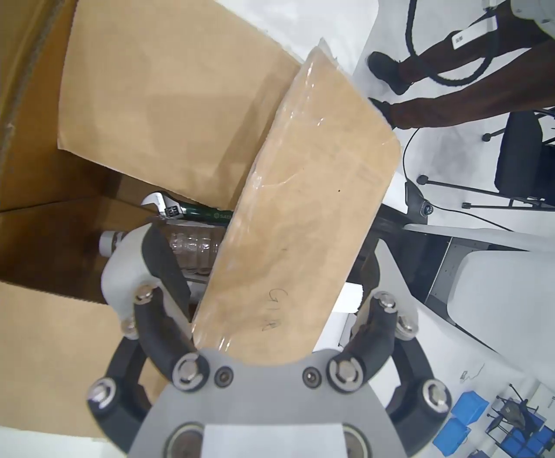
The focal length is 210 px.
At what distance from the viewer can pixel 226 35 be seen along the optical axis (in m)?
0.116

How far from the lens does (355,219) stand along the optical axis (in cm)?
16.5

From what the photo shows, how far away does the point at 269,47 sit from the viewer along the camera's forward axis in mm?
124

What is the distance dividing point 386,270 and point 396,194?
0.774 metres

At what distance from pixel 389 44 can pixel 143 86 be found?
54.67 inches

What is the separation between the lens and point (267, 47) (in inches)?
4.85

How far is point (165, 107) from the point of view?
129 millimetres

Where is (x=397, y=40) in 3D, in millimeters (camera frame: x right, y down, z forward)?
(663, -983, 981)

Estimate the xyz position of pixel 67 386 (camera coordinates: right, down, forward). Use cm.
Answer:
(-13.7, 10.5, 12.6)

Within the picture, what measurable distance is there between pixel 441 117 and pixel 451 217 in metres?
0.878

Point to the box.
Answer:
(35, 152)

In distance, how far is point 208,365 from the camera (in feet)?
0.198

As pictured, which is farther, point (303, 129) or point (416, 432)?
point (303, 129)

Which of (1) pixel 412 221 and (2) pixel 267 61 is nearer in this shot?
(2) pixel 267 61

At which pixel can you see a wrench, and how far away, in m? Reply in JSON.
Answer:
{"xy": [173, 209], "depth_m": 0.254}

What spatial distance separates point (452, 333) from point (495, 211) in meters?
1.813

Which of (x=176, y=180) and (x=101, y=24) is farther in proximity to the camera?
(x=176, y=180)

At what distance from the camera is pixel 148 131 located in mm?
135

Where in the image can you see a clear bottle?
(190, 249)

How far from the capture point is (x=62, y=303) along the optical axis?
114 millimetres
